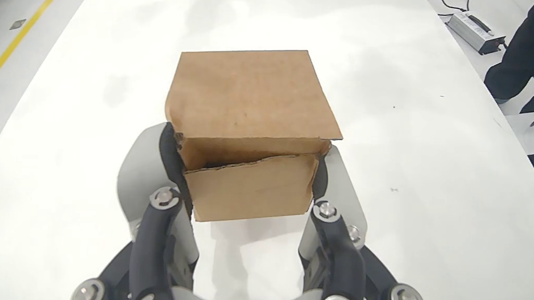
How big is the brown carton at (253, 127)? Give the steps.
Physical span ≈ 9.8 cm
Edge pixels: (248, 51), (260, 217)
Span in pixels = √((260 - 248)² + (217 - 51)²) = 166 px
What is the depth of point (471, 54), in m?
1.189
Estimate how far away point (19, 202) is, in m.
0.259
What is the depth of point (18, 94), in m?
1.425
